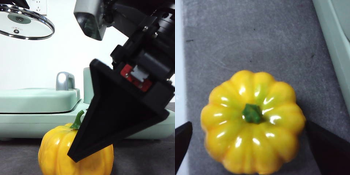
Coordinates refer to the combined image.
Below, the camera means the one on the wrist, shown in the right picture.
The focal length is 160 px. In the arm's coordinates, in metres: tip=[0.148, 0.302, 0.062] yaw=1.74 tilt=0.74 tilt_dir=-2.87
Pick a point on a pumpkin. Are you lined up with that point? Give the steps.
Pumpkin: pixel (251, 122)
Spot straight below the gripper: (250, 126)
Offset right in the image ≈ 0.002 m
Offset up in the image ≈ 0.002 m
Image right, in the arm's axes = (cos(yaw), sin(yaw)) = (cos(1.74), sin(1.74)) = (-0.168, 0.986)
Image up, in the arm's axes = (-sin(yaw), cos(yaw)) = (-0.986, -0.168)
Move = offset right × image right + offset up × image up = 0.002 × (-0.168, 0.986) + 0.002 × (-0.986, -0.168) = (-0.002, 0.002) m
Target = tip + move = (0.148, 0.302) + (-0.002, 0.002) = (0.146, 0.304) m
Length of the move = √((-0.002)² + 0.002²) = 0.003 m
Lined up (within 0.02 m)? 0.003 < 0.02, so yes
